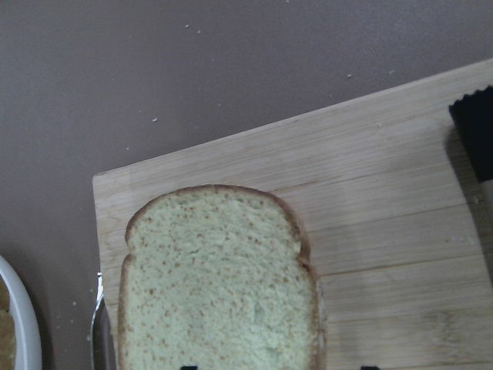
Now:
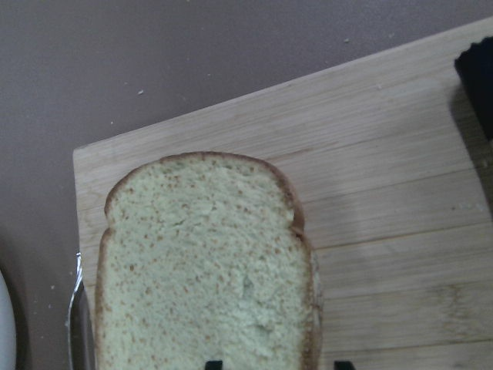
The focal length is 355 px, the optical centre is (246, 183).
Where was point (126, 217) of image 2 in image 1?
[145, 245]
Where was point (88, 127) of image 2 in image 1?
[105, 152]
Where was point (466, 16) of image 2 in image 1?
[461, 58]
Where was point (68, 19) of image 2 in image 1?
[83, 47]
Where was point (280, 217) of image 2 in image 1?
[288, 249]
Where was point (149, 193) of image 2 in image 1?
[167, 223]
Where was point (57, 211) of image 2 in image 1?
[77, 232]
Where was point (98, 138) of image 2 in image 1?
[114, 163]
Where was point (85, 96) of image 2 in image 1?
[102, 123]
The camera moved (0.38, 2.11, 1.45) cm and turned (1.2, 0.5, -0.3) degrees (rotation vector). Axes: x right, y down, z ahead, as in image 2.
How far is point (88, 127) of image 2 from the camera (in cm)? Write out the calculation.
Match in image 1: (105, 152)
Lens distortion: small
With the camera's turn undone = (105, 152) rotated by (-1.2, -0.5, 0.3) degrees = (102, 159)
Shift in y = 159 - 127 = 32 px
Pixels from centre = 159 - 183 = -24 px
Depth = (focal length * move down - pixels from centre * move ahead) / shift = (355 * 2.11 - (-24) * 1.45) / 32 = (749.05 - (-34.8)) / 32 = 783.85 / 32 = 24.5 cm
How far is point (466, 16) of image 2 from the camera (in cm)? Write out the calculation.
Match in image 1: (461, 58)
Lens distortion: small
With the camera's turn undone = (461, 58) rotated by (-1.2, -0.5, 0.3) degrees = (456, 68)
Shift in y = 68 - 16 = 52 px
Pixels from centre = 68 - 183 = -115 px
Depth = (focal length * move down - pixels from centre * move ahead) / shift = (355 * 2.11 - (-115) * 1.45) / 52 = (749.05 - (-166.75)) / 52 = 915.8 / 52 = 17.6 cm
